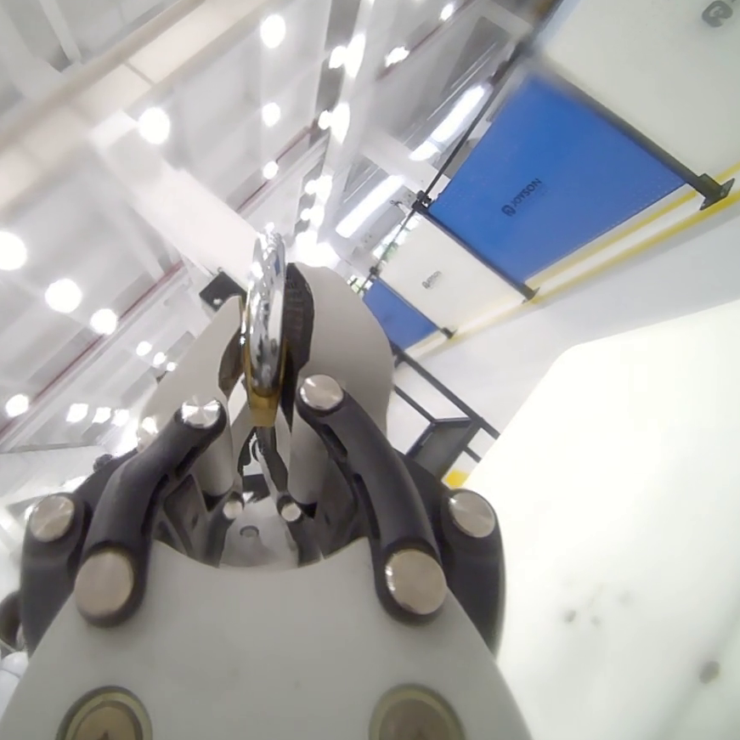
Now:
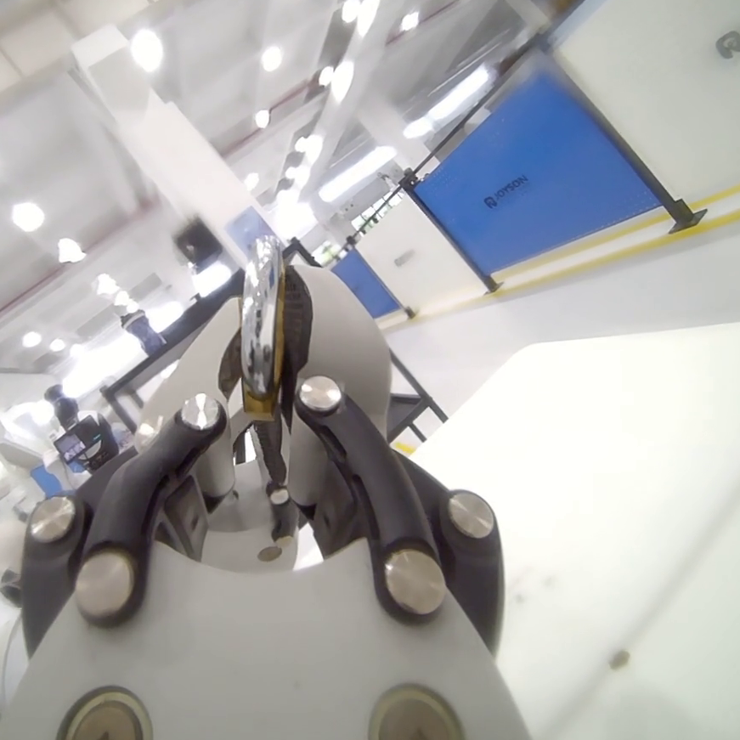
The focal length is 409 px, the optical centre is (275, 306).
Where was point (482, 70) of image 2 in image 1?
[477, 87]
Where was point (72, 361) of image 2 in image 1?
[118, 429]
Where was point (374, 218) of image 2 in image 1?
[394, 244]
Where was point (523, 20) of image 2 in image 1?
[507, 32]
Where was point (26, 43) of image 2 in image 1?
[45, 139]
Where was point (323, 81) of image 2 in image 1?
[322, 125]
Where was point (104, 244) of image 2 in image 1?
[136, 310]
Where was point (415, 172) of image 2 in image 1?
[426, 193]
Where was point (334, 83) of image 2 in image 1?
[333, 125]
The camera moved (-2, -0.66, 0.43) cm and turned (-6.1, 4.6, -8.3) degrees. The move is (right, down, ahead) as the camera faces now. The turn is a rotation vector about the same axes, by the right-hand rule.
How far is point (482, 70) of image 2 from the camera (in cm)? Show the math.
Match in image 1: (477, 87)
Lens distortion: too large to triangulate
Depth ~ 502.1 cm
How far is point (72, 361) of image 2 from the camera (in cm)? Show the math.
Match in image 1: (118, 429)
Lens distortion: small
Corrected for the turn = (118, 429) rotated by (6.1, -4.6, 8.3) degrees = (70, 360)
Parallax in x = 70 - 72 = -2 px, too small to triangulate
Depth ~ 592.5 cm
